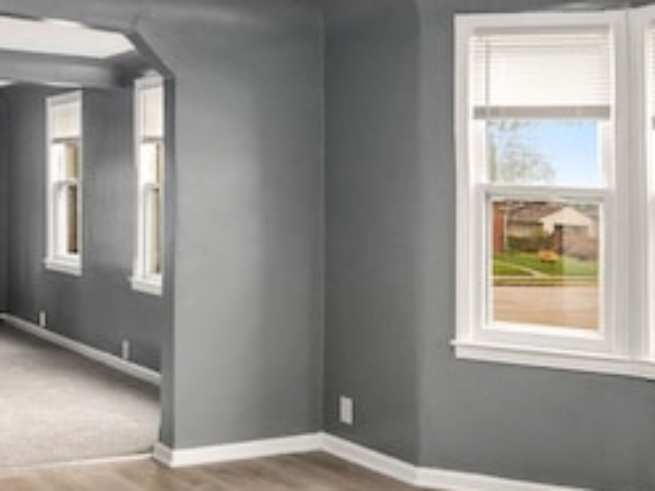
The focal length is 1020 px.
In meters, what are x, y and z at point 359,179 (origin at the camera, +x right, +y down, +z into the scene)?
(0.16, -0.34, 5.36)

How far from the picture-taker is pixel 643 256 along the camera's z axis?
4.45 m

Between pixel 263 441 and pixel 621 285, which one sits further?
pixel 263 441

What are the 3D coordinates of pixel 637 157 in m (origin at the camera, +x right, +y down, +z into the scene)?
(1.35, -0.38, 4.47)

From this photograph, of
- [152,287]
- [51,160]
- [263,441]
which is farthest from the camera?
[51,160]

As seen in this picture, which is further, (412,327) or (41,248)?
(41,248)

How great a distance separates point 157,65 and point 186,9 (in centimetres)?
32

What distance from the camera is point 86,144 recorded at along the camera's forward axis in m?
8.81

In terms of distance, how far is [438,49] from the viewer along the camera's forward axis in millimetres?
4924

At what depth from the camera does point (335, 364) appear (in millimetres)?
5538

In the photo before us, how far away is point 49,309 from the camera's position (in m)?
9.78

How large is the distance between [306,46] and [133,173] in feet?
9.39

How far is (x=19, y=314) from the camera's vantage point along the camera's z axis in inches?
419

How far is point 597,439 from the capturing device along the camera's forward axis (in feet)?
15.0

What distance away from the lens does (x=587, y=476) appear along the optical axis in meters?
4.60

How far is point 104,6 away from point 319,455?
2571mm

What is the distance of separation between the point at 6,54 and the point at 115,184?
1.31m

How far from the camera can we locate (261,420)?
546 cm

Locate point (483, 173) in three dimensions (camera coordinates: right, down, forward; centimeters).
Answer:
(75, -34, 491)

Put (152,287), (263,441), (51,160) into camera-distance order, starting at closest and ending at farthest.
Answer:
(263,441) → (152,287) → (51,160)

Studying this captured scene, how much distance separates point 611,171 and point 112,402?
377 cm

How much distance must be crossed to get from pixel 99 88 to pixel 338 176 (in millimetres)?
3647

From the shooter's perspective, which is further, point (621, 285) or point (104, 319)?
point (104, 319)
